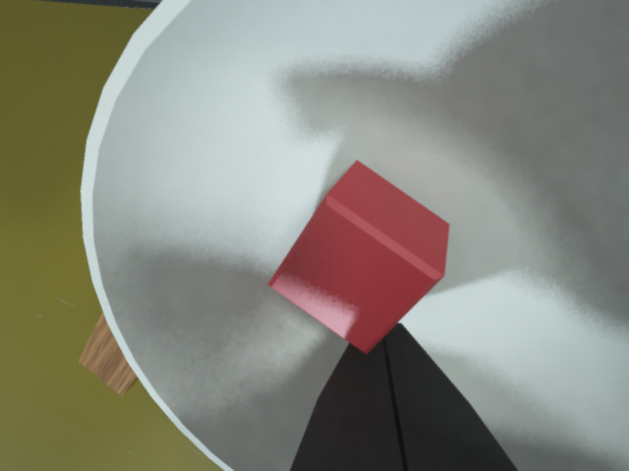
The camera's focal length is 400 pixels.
excess range of pixel (x=52, y=439) relative to the bowl at (x=432, y=122) = 158 millimeters
depth difference (the block at (x=364, y=258) farther than pixel (x=549, y=16)) = 21 millimeters
farther target (pixel (x=78, y=25), pixel (x=36, y=226)) = pixel (x=36, y=226)
closest to lens, pixel (x=428, y=143) or pixel (x=70, y=88) = pixel (x=428, y=143)
d(the block at (x=364, y=258), the bowl at (x=432, y=122)) = 39 millimeters
